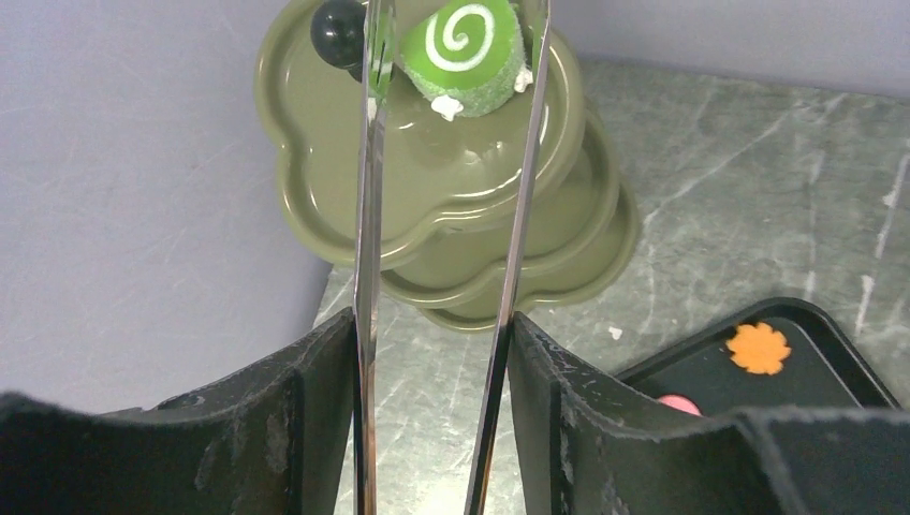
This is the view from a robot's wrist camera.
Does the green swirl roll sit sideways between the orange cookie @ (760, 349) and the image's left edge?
Yes

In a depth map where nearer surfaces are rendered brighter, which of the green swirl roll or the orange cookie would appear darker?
The orange cookie

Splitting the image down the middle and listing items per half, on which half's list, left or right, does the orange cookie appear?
Right

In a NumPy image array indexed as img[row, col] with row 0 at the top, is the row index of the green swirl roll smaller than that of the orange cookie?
Yes

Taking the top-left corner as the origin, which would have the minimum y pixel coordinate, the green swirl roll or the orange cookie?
The green swirl roll

